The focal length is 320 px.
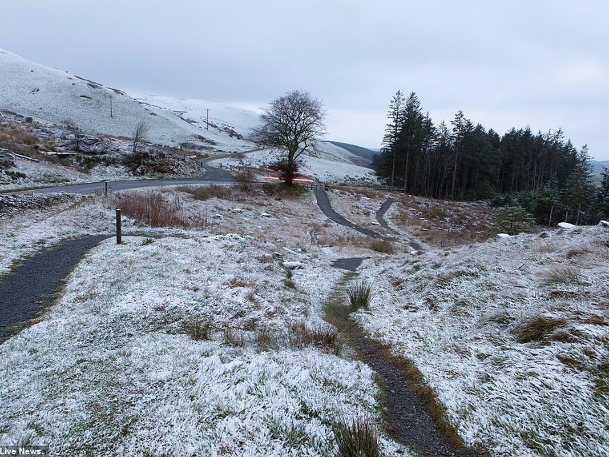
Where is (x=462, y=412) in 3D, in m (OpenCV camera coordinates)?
(2.37, 2.76, 4.84)

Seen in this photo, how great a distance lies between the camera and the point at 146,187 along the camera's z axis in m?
28.7

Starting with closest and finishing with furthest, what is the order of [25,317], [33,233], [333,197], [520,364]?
[520,364] < [25,317] < [33,233] < [333,197]

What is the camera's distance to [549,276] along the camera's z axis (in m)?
7.98

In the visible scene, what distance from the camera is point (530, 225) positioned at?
1263 inches

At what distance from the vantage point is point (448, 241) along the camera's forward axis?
26808 mm

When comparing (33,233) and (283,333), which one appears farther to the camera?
(33,233)

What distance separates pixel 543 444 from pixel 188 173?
42.4 metres

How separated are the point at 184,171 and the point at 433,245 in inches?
1222

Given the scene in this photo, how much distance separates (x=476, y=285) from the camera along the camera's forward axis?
29.3ft

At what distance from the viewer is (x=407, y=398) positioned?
18.0ft

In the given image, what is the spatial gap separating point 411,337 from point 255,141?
42261 millimetres

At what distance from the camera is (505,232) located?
94.1 feet

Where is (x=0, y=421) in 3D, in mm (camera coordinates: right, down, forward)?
(-3736, 2369, 3892)

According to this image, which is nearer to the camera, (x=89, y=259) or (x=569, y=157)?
(x=89, y=259)

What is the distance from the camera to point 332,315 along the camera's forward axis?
395 inches

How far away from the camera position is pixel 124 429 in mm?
3901

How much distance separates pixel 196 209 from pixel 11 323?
18.7 meters

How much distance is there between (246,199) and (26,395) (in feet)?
99.9

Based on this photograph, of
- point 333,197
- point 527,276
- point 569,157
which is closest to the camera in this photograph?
point 527,276

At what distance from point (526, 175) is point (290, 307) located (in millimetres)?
83002

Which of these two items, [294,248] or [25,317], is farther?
[294,248]

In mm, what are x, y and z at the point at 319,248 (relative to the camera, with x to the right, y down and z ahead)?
(1031, 1330, 21622)
